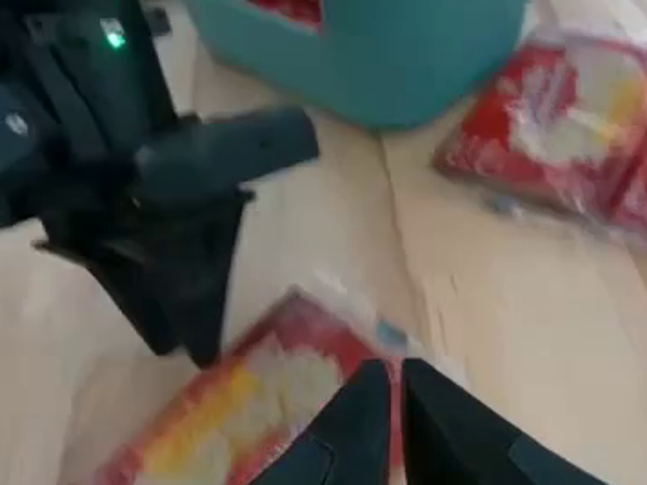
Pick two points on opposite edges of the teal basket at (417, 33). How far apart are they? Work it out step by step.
Physical size ≈ 23.3 cm
Edge pixels: (202, 38), (518, 38)
Size in the image = 518 − 202 = 316 px
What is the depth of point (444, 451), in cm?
7.4
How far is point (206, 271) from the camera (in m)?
0.244
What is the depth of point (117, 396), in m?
0.300
